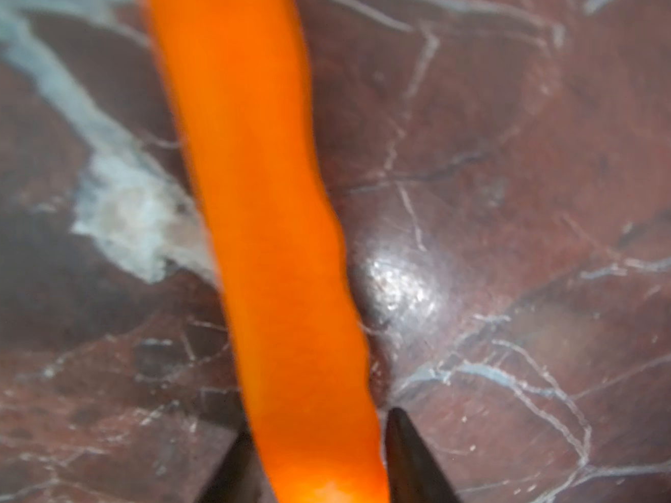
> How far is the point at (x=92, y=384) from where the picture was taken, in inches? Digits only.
3.2
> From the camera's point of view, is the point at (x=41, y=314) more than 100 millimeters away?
no
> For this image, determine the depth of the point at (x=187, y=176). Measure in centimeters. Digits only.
6.0
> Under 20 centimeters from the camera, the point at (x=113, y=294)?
yes
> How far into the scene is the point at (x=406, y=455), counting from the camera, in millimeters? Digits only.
78
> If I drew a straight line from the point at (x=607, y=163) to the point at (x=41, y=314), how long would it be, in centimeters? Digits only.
12.1
